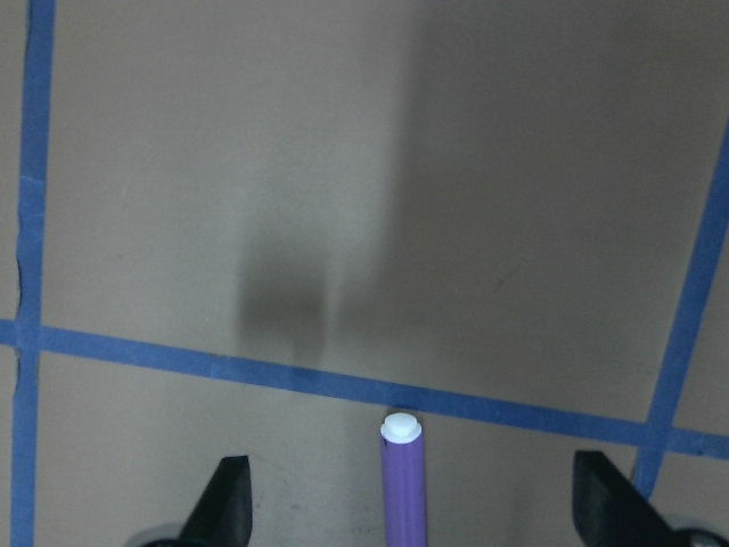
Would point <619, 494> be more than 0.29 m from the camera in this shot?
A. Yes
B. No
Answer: B.
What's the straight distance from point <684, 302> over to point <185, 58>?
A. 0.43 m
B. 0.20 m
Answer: B.
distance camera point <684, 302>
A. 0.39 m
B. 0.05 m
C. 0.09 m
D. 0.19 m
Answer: D.
